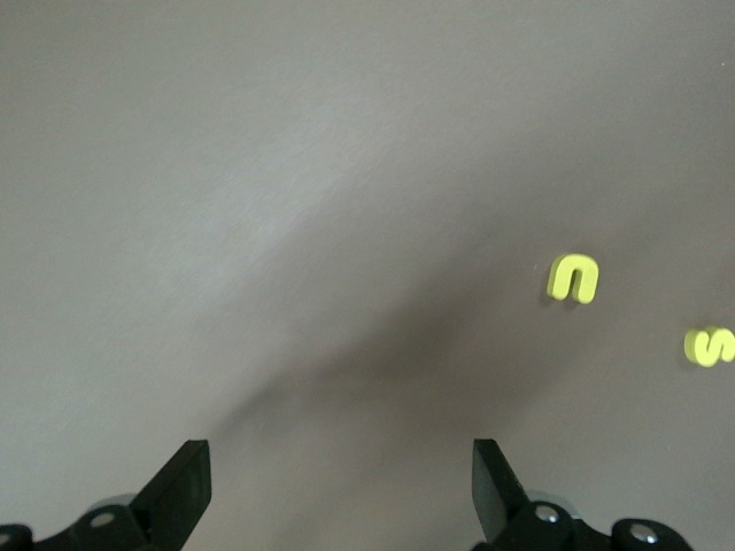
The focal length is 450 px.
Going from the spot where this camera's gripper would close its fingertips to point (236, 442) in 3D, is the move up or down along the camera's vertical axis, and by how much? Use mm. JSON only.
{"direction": "down", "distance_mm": 24}

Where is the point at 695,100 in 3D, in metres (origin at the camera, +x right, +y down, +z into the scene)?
(0.173, -0.096, 0.236)

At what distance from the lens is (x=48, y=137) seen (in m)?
0.214

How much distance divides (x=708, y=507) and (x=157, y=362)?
12.76 inches

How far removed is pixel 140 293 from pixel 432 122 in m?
0.172

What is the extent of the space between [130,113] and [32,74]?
4.7 centimetres

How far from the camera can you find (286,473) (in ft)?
0.788

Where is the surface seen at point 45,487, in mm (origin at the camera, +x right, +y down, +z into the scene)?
(-171, 109, 232)

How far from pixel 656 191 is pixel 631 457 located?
0.151 metres

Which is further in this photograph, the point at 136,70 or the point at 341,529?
the point at 341,529

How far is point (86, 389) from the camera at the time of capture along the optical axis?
8.98 inches

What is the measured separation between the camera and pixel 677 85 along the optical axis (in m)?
0.234

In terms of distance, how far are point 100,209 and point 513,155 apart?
0.211 m

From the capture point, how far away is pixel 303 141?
22.3 centimetres

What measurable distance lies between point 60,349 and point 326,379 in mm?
137

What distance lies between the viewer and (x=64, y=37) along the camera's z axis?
0.210 metres

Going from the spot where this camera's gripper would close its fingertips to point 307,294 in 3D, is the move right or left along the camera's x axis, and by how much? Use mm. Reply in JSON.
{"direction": "left", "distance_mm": 23}

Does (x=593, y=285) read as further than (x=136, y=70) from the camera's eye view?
Yes

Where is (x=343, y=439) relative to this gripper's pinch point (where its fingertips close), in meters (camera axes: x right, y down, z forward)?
(-0.004, 0.024, 0.076)

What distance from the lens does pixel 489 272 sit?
23.7cm

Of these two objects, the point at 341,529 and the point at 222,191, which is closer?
the point at 222,191

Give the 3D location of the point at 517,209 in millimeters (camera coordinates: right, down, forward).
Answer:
(77, -38, 234)

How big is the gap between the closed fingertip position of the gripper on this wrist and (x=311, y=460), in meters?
0.087

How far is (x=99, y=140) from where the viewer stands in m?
0.216

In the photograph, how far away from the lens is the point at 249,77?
218mm
